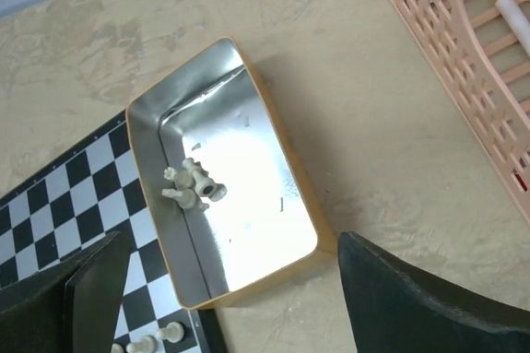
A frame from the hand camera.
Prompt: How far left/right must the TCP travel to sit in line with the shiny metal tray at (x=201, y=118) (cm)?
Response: 3.1 cm left

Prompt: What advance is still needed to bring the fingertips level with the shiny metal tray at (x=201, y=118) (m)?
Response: Roughly 0.207 m

